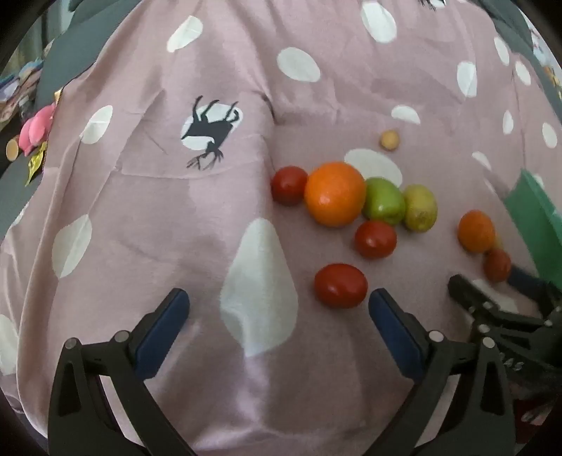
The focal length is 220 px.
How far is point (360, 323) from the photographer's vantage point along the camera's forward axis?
111mm

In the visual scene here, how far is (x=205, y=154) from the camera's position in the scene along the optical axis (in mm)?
186

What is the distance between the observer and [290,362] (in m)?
0.08

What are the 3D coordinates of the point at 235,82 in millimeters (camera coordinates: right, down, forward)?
(-56, -181, 215)

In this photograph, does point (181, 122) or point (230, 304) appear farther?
point (181, 122)

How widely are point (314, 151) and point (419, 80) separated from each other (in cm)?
25.7

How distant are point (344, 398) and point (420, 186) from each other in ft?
0.53

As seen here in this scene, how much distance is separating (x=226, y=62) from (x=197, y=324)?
28.6cm

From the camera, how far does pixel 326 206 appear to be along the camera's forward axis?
0.433 feet

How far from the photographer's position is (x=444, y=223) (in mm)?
167

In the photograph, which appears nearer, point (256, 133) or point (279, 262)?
point (279, 262)

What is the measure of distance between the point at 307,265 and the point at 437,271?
108mm

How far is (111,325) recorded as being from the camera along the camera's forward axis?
0.308 ft

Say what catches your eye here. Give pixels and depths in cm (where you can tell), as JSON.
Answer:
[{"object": "spotted pink cloth", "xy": [176, 217], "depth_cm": 14.8}, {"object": "pink toy", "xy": [35, 129]}, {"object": "red tomato", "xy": [340, 286], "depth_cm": 10.8}]

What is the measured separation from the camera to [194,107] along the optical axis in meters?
0.20

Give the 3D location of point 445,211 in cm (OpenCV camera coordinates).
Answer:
(17.1, -1.9, 17.7)

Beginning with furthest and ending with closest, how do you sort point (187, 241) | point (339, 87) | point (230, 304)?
point (339, 87), point (187, 241), point (230, 304)

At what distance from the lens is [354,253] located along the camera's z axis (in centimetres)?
14.2
